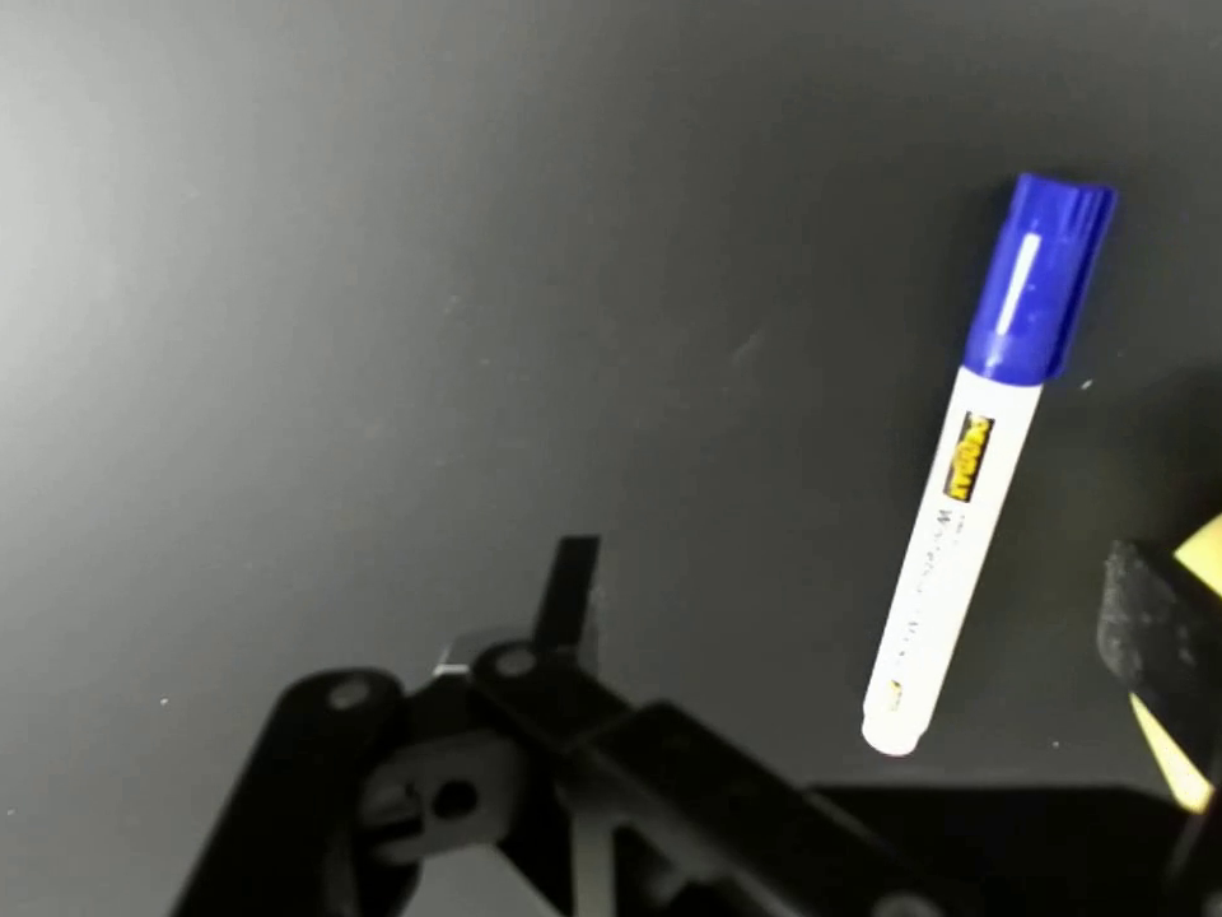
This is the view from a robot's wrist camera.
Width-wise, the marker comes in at 0.6 inches.
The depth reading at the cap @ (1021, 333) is 6.8 inches.
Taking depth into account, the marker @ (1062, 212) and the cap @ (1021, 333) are 0.9 inches apart.
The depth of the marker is 6.5 inches.
